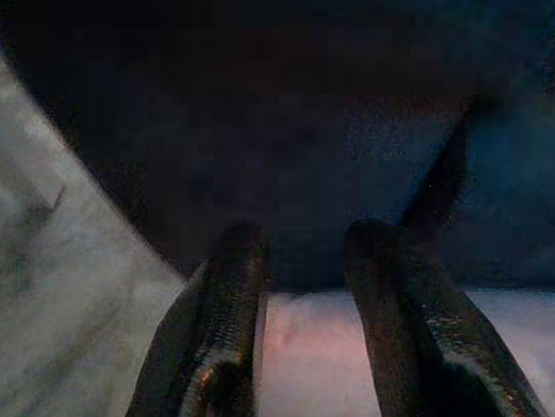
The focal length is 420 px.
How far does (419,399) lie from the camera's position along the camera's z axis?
0.199 ft

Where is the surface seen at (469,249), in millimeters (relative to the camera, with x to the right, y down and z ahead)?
(128, 27, 273)

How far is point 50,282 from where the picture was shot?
60.0 centimetres

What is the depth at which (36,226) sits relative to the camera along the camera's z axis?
0.653 meters

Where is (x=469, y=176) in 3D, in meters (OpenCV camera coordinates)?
(0.107, -0.018, 0.229)

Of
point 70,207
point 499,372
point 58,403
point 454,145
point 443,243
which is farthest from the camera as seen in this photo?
point 70,207

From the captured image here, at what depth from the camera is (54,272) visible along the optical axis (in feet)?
2.001

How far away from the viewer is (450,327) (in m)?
0.060

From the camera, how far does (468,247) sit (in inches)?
10.70

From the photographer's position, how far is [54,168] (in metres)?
0.714

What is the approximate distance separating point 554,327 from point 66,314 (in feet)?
1.866

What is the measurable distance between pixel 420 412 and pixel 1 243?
723 millimetres

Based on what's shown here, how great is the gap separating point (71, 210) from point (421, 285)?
70.2cm

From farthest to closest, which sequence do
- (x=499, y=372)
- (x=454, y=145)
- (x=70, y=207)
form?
1. (x=70, y=207)
2. (x=454, y=145)
3. (x=499, y=372)

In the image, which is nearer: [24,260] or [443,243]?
[443,243]

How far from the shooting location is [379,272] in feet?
0.247

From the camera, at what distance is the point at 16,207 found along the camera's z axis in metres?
0.670

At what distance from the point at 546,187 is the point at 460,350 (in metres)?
0.211

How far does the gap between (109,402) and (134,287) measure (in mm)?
152

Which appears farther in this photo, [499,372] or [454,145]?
[454,145]

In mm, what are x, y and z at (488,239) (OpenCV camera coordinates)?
(135, 20, 262)

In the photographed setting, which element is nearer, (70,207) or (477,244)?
(477,244)

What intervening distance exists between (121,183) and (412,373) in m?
0.254
